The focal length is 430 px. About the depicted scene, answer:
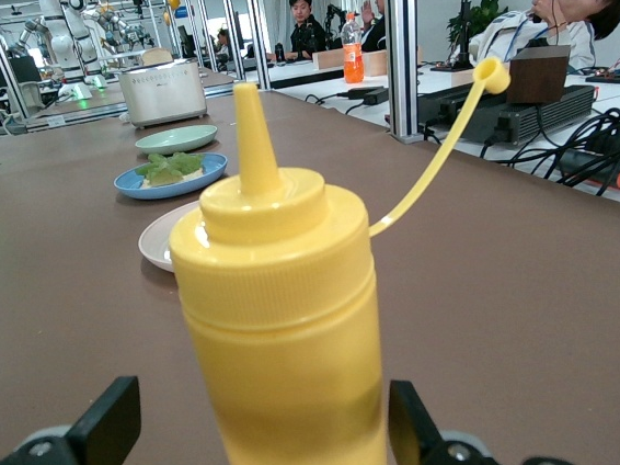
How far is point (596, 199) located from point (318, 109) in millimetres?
889

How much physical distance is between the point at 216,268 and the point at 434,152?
0.67 metres

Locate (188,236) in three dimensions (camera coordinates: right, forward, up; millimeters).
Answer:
(-34, 118, -1)

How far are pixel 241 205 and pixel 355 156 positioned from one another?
674 millimetres

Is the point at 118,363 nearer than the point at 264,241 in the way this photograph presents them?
No

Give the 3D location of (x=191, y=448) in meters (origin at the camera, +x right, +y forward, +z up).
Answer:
(-0.071, 0.247, -0.128)

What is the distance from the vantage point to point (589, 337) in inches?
11.56

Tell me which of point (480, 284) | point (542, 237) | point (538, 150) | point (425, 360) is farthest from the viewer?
point (538, 150)

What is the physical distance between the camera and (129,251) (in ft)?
1.68

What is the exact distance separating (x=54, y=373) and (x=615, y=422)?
376 millimetres

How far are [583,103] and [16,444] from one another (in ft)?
3.07

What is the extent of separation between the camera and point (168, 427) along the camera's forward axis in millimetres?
264

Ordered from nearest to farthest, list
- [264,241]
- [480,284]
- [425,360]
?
[264,241] → [425,360] → [480,284]

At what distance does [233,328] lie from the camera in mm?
111

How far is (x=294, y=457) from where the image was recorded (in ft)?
0.42

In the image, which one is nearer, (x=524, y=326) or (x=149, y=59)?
(x=524, y=326)

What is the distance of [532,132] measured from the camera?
2.328 feet

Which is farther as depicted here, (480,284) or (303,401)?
(480,284)

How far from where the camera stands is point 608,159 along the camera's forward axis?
50.4cm

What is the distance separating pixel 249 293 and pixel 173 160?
27.23 inches

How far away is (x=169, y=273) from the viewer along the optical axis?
446mm

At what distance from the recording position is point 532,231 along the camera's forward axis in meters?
0.44

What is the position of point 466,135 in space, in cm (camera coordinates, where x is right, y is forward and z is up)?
(28.2, 77.5, 17.5)
